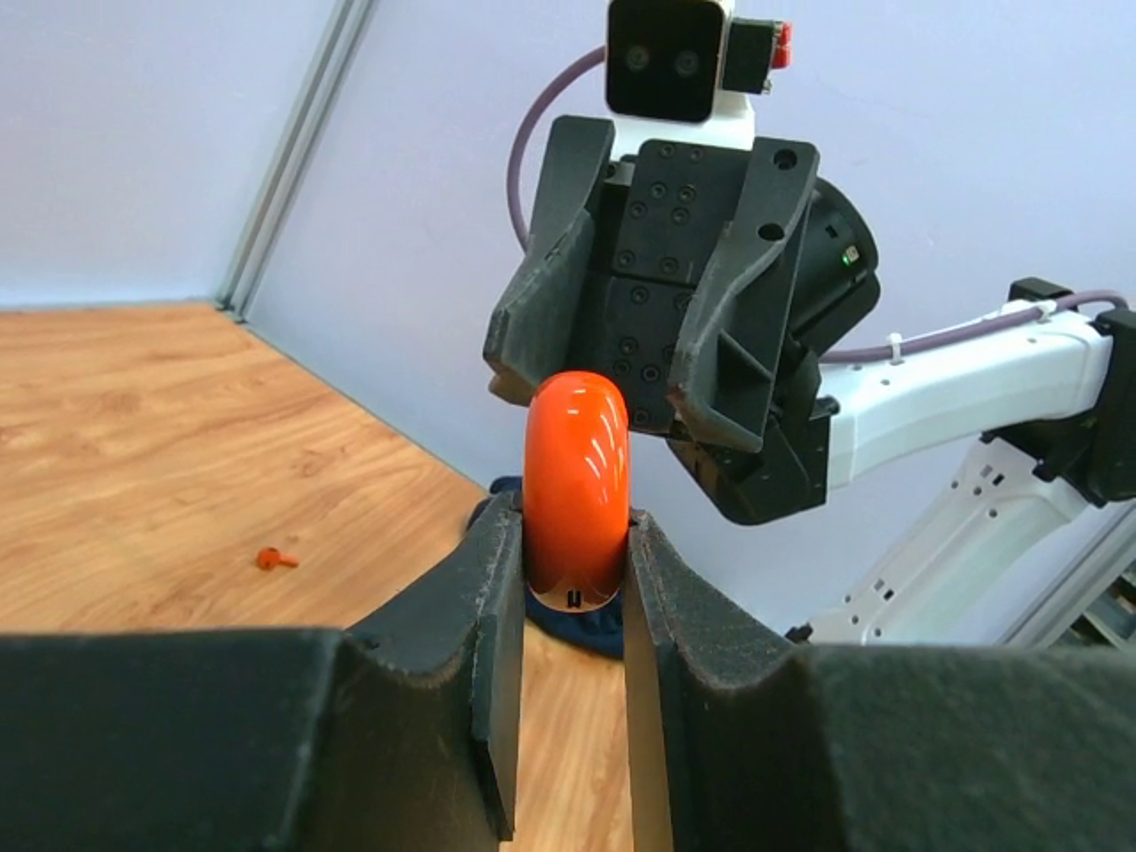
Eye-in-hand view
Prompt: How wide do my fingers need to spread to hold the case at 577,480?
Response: Approximately 2 cm.

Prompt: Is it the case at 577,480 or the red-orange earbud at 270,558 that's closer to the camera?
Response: The case.

